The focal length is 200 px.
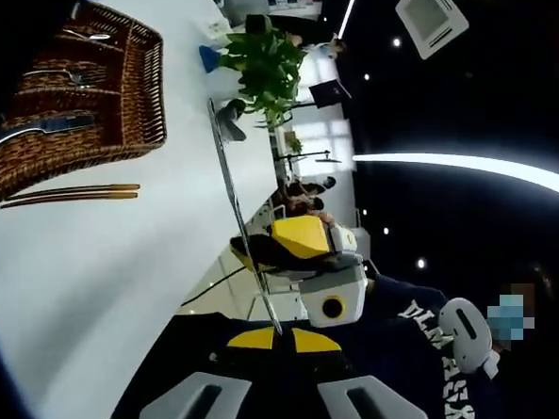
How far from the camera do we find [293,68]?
495 millimetres

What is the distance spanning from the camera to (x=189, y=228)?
0.406m

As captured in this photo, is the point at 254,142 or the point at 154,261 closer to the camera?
the point at 154,261

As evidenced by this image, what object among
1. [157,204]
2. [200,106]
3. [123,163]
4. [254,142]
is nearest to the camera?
[123,163]

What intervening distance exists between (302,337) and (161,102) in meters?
0.373

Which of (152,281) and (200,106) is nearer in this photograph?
(152,281)

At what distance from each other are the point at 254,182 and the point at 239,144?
0.799ft

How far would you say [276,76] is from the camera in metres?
0.470

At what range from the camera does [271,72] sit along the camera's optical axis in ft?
1.520

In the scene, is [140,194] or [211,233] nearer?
[140,194]

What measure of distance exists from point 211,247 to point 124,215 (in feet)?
0.916

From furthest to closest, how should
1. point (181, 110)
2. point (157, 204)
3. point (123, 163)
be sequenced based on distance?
point (181, 110) > point (157, 204) > point (123, 163)

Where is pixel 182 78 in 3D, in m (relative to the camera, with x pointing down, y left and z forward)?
(-0.360, 0.260, 0.405)

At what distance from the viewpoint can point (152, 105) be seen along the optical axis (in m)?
0.260

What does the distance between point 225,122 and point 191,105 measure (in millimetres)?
167

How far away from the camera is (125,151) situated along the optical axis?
20.4 cm

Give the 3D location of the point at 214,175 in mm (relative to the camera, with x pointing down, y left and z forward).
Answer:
(-105, 196, 576)

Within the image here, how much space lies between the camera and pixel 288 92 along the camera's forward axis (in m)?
0.509

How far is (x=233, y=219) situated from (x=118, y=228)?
1.542 ft

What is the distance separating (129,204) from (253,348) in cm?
28.4

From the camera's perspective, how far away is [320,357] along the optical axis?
6.3 centimetres

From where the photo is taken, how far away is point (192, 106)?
0.466 metres

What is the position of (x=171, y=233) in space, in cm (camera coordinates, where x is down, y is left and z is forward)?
(4.2, 20.6, 33.7)
